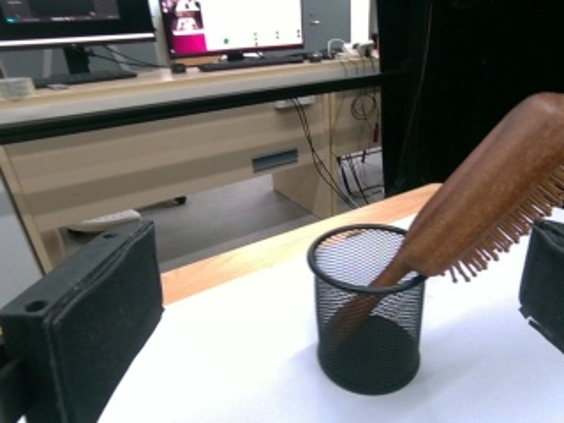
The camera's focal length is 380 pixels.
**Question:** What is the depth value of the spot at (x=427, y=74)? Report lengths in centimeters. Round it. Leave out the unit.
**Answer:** 133

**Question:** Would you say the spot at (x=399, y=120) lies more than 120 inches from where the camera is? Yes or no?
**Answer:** no

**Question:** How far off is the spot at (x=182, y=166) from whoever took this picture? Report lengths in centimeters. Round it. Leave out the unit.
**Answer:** 143

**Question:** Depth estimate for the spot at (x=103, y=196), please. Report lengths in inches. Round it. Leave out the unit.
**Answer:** 53

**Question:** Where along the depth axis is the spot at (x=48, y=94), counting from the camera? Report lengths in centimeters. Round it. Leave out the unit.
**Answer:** 116

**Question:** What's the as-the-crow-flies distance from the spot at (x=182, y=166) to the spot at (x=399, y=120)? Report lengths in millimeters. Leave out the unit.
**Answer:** 832

